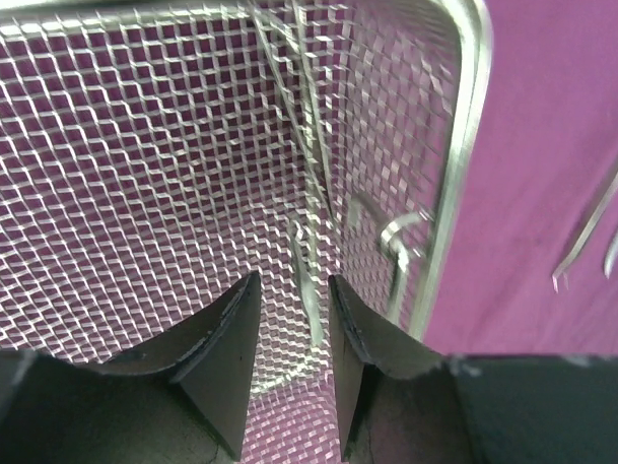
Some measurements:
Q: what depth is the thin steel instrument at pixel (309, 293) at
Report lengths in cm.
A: Somewhere near 21.4 cm.
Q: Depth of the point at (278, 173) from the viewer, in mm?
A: I'd say 167 mm.
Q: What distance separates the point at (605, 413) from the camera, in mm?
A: It's roughly 30 mm from the lens.
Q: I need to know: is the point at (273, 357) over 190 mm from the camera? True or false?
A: True.
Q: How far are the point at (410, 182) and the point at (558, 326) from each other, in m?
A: The distance is about 0.351 m.
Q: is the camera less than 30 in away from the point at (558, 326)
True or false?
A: True.
